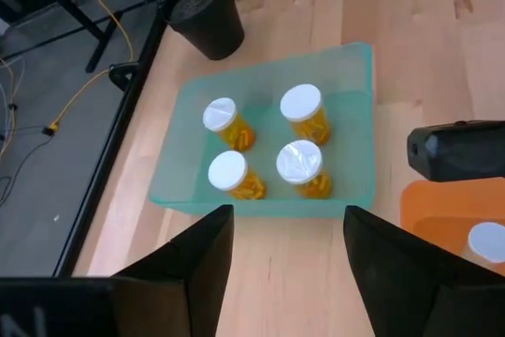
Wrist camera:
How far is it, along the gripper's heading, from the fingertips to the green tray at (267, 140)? 29.5 cm
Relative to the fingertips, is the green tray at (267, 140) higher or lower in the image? higher
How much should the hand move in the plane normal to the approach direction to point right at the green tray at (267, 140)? left: 0.2 cm, down: 4.4 cm
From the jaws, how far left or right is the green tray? left: 0.2 cm
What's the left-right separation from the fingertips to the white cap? right: 14.6 cm
